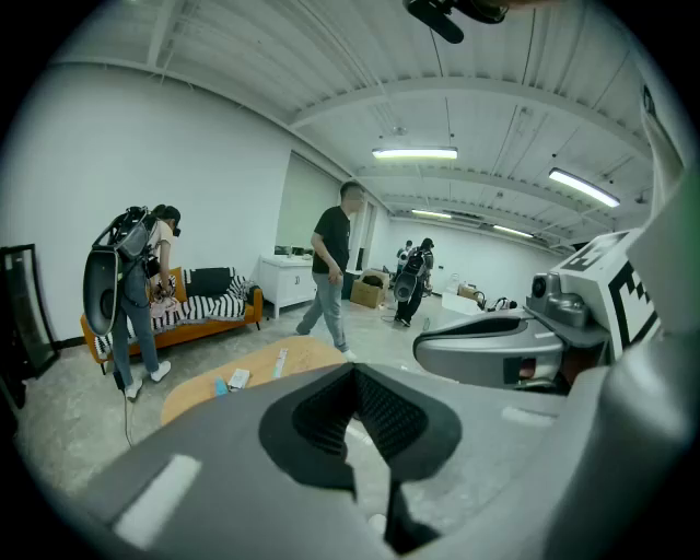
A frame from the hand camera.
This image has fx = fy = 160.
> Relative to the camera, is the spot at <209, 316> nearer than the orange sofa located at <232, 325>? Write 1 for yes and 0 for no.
1
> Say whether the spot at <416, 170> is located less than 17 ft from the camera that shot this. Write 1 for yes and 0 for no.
1
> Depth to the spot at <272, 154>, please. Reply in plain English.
6.1 ft.
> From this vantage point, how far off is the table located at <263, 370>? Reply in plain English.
Roughly 2.5 ft.
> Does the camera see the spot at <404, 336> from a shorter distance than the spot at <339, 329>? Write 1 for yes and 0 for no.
0
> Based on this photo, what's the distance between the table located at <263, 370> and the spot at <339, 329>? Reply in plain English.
Somewhere around 3.0 ft.
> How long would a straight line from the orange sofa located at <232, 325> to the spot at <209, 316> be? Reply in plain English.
Approximately 0.9 ft.
